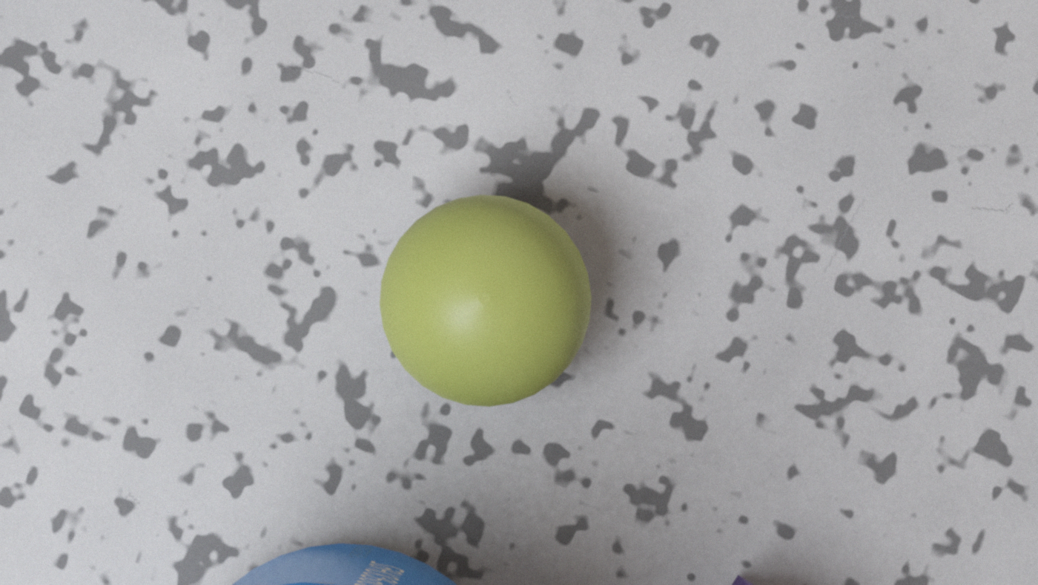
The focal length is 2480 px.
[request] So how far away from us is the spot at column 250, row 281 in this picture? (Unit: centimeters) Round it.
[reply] 51cm
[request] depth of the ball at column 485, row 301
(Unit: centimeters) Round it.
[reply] 47cm
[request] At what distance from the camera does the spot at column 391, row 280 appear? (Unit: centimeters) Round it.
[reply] 48cm
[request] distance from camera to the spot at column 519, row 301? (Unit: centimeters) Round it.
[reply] 47cm
